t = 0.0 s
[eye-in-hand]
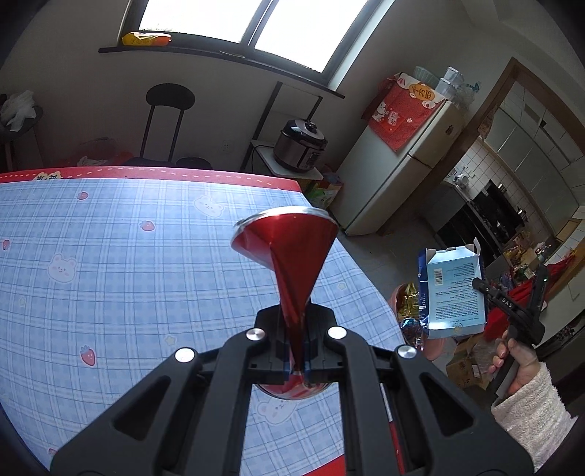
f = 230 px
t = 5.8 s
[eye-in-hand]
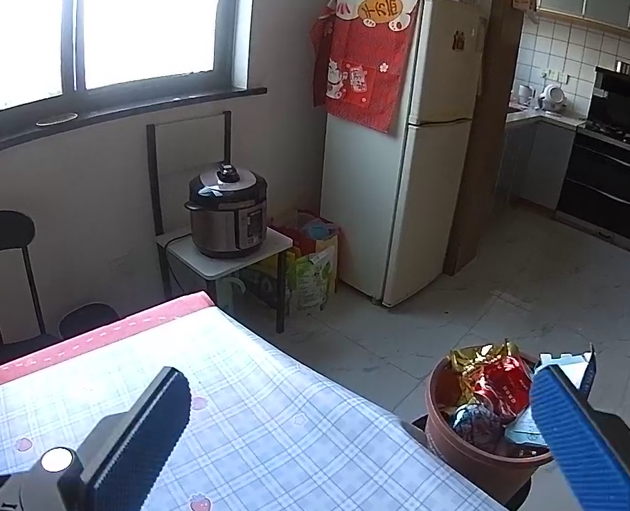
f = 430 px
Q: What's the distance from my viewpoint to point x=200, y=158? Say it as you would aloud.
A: Sixty-three inches.
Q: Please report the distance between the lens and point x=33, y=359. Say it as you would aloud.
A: Twenty-three inches.
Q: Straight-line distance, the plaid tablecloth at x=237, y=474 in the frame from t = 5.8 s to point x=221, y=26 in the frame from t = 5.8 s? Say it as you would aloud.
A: Sixty-six inches.
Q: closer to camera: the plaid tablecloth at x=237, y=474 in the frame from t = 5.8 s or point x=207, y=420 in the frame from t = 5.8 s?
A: The plaid tablecloth at x=237, y=474 in the frame from t = 5.8 s.
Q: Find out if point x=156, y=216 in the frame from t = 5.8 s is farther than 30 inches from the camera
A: Yes.
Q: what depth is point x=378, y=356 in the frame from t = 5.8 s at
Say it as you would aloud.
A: Sixty-six inches.
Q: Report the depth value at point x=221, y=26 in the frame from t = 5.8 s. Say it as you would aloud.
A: Sixty-two inches.
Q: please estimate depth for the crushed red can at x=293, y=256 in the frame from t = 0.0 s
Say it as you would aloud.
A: Three inches.
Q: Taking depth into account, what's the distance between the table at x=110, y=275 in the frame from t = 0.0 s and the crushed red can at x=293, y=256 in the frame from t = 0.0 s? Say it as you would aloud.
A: Thirteen inches.
